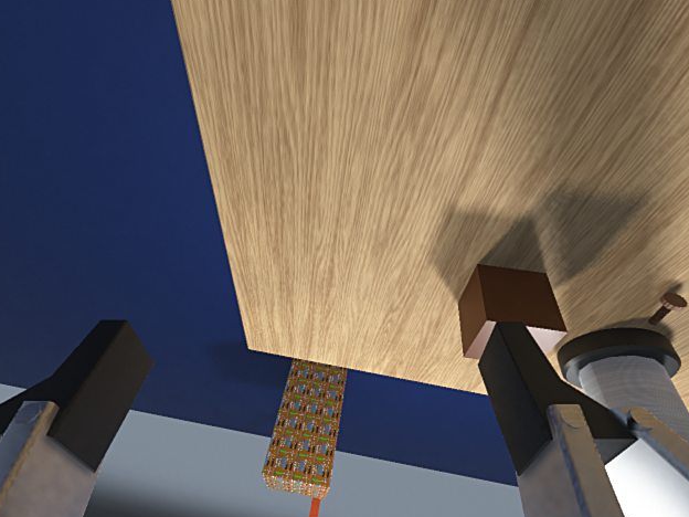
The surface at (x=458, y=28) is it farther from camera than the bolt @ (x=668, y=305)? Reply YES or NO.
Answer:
NO
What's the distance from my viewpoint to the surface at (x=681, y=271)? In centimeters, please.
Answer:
23.7 cm
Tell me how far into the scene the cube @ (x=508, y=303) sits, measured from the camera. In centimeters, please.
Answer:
23.6 cm
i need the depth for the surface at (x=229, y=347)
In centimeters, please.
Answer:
252.5 cm
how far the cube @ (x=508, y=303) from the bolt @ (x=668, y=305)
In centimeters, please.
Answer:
12.5 cm
